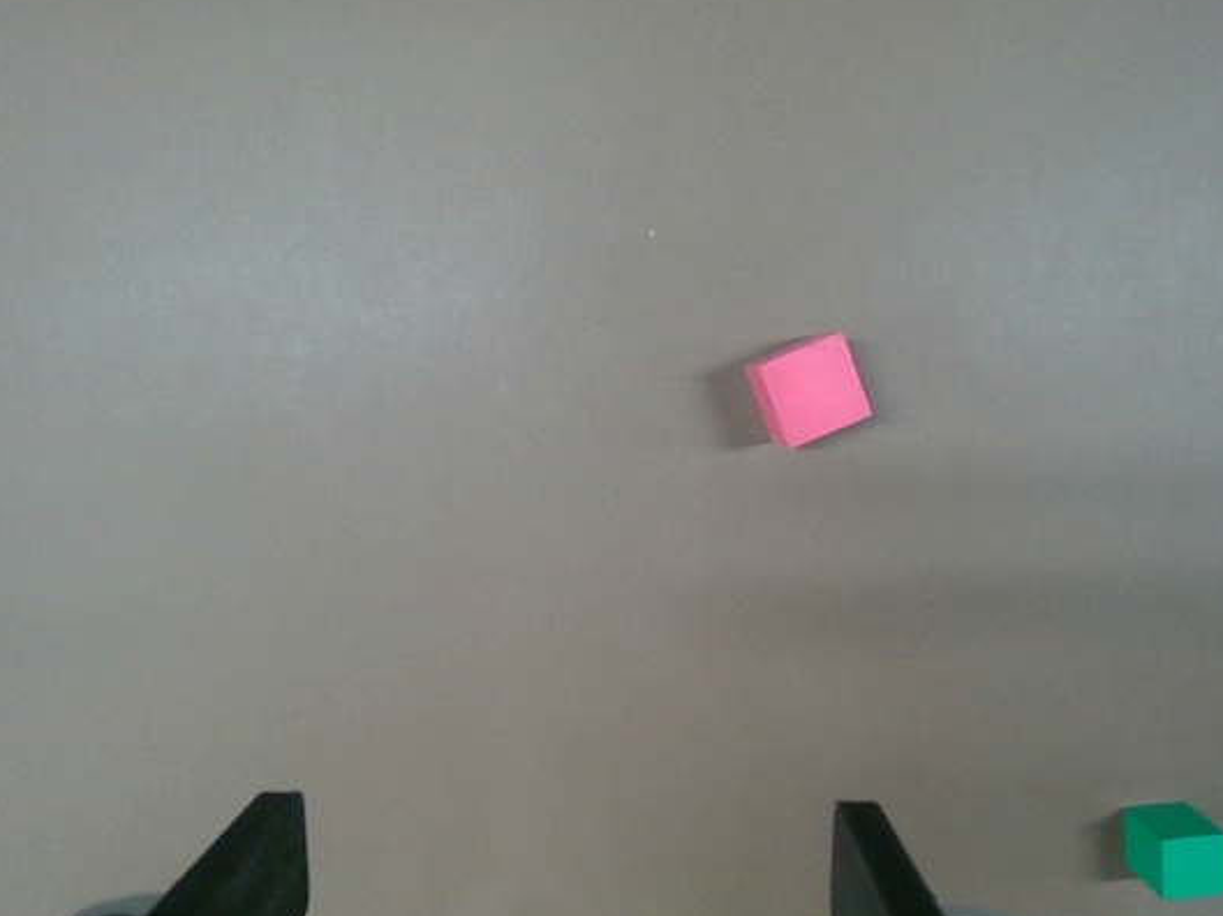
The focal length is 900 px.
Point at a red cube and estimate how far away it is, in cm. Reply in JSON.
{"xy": [812, 392], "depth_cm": 58.7}
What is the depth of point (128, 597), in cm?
66.6
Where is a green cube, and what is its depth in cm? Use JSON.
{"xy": [1175, 850], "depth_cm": 65.5}
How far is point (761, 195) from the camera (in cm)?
62.4
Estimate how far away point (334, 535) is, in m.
0.660
